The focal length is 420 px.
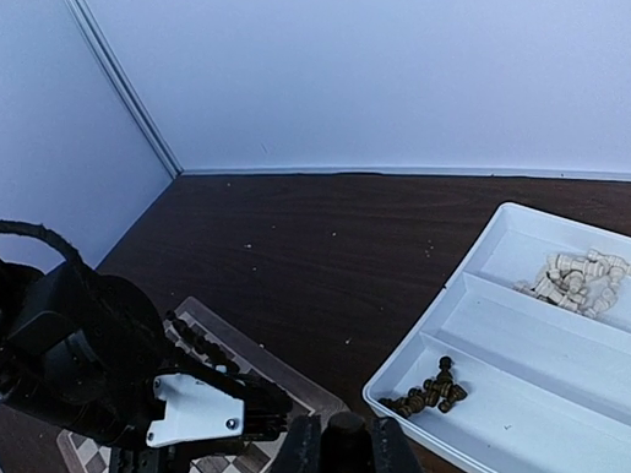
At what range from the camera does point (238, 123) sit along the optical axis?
75.9 cm

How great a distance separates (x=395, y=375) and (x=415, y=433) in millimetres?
68

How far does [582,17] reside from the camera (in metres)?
0.357

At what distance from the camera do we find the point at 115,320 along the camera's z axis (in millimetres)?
185

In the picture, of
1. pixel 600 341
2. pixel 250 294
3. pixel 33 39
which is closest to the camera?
pixel 600 341

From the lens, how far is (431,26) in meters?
0.463

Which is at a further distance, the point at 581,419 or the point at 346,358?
the point at 346,358

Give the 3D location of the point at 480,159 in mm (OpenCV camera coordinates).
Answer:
(241, -111, 566)

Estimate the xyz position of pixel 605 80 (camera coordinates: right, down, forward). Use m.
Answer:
(0.350, -0.186, 0.392)

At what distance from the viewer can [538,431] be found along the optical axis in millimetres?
289

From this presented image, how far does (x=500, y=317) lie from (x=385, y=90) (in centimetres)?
35.5

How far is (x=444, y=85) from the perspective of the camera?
20.20 inches

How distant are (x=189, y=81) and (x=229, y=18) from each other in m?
0.187

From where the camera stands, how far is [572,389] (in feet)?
0.986

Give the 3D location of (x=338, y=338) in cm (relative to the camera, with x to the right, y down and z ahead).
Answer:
(2.5, 11.3, 44.9)

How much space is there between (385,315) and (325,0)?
1.365 ft

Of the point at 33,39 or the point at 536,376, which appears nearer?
the point at 536,376

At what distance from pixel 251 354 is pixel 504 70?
1.495 feet

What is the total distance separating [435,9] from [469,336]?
383 mm

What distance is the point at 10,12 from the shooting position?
58.2 centimetres

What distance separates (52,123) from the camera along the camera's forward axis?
28.01 inches

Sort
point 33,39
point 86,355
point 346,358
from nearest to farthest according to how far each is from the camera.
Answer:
point 86,355 → point 346,358 → point 33,39

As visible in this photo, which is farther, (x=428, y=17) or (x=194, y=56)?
(x=194, y=56)
